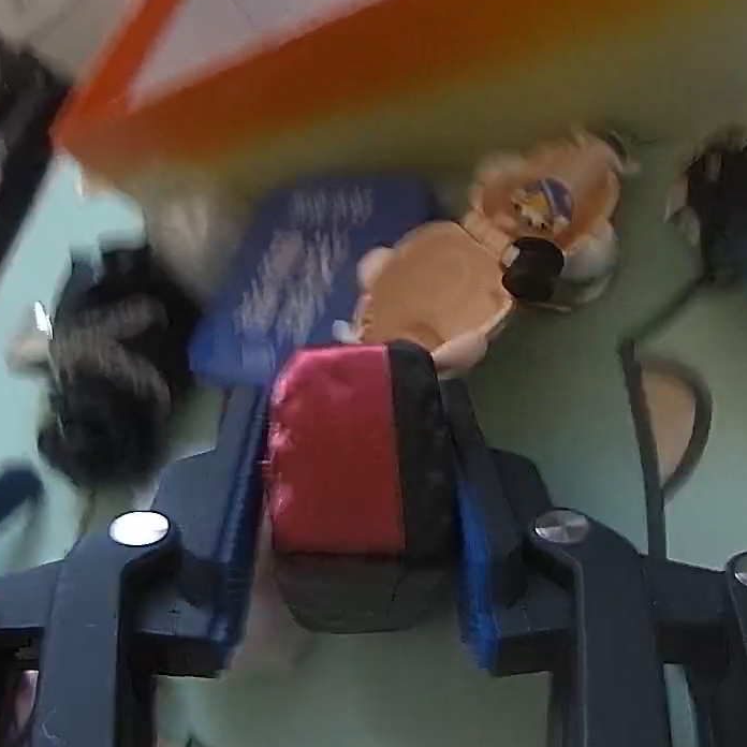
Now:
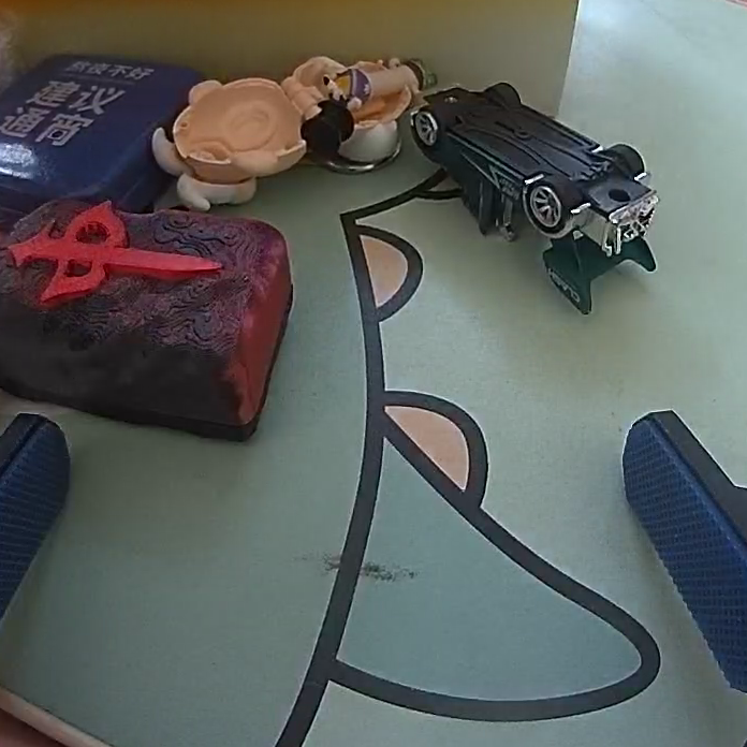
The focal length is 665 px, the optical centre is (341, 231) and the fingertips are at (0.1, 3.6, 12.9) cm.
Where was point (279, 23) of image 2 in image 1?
[485, 101]
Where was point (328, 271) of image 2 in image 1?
[605, 444]
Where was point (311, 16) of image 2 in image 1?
[515, 87]
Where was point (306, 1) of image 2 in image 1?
[504, 72]
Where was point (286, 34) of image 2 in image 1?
[496, 111]
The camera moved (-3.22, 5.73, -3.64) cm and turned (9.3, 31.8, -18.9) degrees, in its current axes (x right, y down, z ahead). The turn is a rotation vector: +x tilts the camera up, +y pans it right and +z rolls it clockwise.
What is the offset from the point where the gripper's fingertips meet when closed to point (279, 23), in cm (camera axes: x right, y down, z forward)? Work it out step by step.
Same point in image 1: (485, 101)
Lens distortion: small
Corrected for the turn = (485, 101) rotated by (-9.3, -31.8, 18.9) degrees = (129, 201)
Disparity in y = 201 − 23 = 178 px
Pixels from centre = 201 − 231 = -30 px
Depth = (focal length × move down − pixels from centre × move ahead) / disparity = (665 × 5.73 − (-30) × (-3.64)) / 178 = (3810.45 − 109.2) / 178 = 3701.25 / 178 = 20.8 cm
Right of the camera ≈ -2.0 cm
Down from the camera ≈ -6.8 cm
From the fingertips = (right, down, depth) − fingertips = (-2.0, -6.8, 20.8) − (0.1, 3.6, 12.9) = (-2.1, -10.4, 7.9) cm
Would closing now pinch that exact spot? no
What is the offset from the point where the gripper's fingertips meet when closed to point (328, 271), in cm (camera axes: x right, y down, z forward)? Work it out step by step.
Same point in image 1: (605, 444)
Lens distortion: noticeable, but triangulation still works here
Corrected for the turn = (605, 444) rotated by (-9.3, -31.8, 18.9) degrees = (127, 579)
Disparity in y = 579 − 271 = 308 px
Pixels from centre = 579 − 231 = 348 px
Depth = (focal length × move down − pixels from centre × move ahead) / disparity = (665 × 5.73 − 348 × (-3.64)) / 308 = (3810.45 − (-1266.72)) / 308 = 5077.17 / 308 = 16.5 cm
Right of the camera = (x − centre x) × depth / focal length = (328 − 341) × 16.5 / 665 = -0.3 cm
Down from the camera = (y − centre y) × depth / focal length = (271 − 231) × 16.5 / 665 = 1.0 cm
From the fingertips = (right, down, depth) − fingertips = (-0.3, 1.0, 16.5) − (0.1, 3.6, 12.9) = (-0.4, -2.6, 3.6) cm
Would closing now pinch that exact spot? no
